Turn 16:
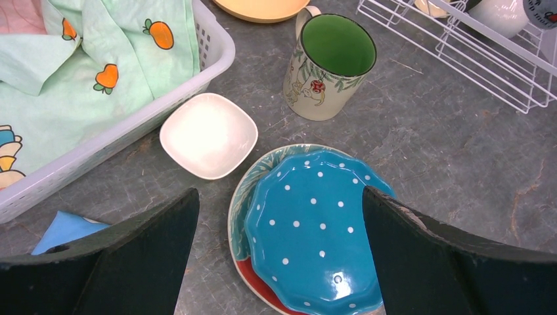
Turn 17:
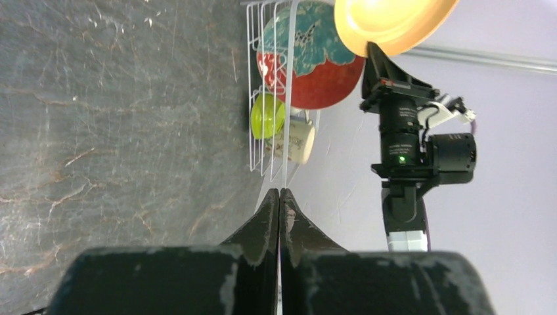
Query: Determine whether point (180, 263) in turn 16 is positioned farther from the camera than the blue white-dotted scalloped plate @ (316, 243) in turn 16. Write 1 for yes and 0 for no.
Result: 0
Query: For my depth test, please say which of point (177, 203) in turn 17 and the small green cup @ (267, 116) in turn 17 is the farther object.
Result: The small green cup @ (267, 116) in turn 17 lies farther out.
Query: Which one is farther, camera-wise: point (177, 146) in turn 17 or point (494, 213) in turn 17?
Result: Point (494, 213) in turn 17 is the farther one.
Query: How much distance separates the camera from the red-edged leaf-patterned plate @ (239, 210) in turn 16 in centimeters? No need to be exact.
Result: Roughly 34 cm.
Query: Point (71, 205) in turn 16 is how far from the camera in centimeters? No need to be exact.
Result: That's 32 cm.
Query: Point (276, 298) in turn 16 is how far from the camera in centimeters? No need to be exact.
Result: 31 cm or so.
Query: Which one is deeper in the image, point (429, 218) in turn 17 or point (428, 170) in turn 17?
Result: Point (429, 218) in turn 17 sits farther back.
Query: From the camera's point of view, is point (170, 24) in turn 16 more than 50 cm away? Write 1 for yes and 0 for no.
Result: 0
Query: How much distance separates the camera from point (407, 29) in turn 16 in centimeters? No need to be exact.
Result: The depth is 56 cm.
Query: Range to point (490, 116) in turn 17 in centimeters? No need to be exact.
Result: 80 cm, roughly.
